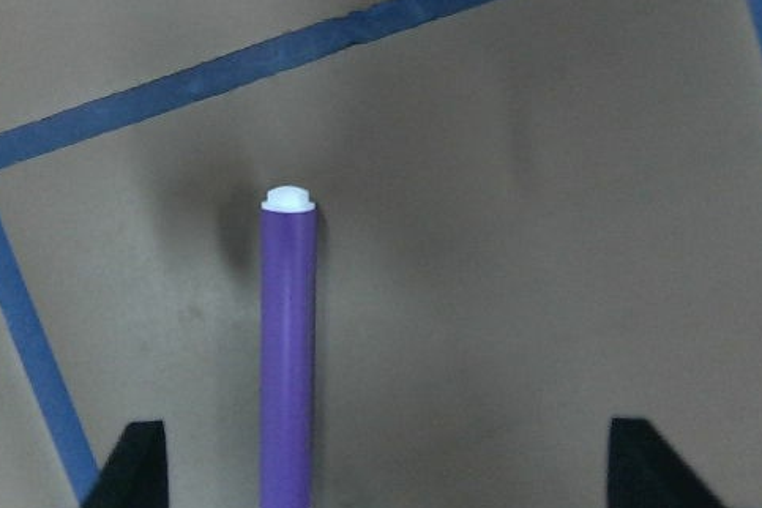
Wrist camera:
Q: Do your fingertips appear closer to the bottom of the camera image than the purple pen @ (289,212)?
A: Yes.
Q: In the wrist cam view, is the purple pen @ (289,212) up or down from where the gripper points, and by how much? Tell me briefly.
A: You need 40 mm up.
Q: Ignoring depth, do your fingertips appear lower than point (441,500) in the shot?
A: No.
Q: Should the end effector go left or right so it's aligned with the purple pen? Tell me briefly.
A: My answer: left.
